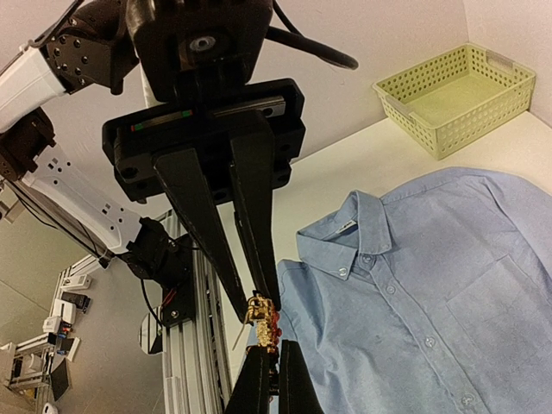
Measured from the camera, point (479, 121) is 415 mm away.
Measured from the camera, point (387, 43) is 497 mm away.
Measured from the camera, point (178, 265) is 514 mm away.
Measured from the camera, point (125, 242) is 412 mm away.
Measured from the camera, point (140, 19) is 52 mm away.
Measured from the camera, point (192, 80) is 85 mm away.
